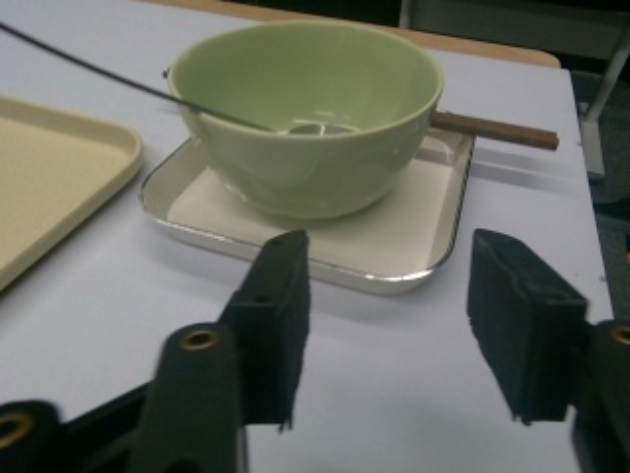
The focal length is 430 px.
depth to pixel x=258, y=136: 15.4 centimeters
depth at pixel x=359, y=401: 15.4 centimeters
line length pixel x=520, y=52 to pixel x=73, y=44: 42.8 centimeters
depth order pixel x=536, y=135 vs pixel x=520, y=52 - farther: pixel x=520, y=52
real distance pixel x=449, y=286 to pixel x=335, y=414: 7.7 centimeters
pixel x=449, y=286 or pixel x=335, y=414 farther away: pixel x=449, y=286
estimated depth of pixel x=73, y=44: 38.2 centimeters
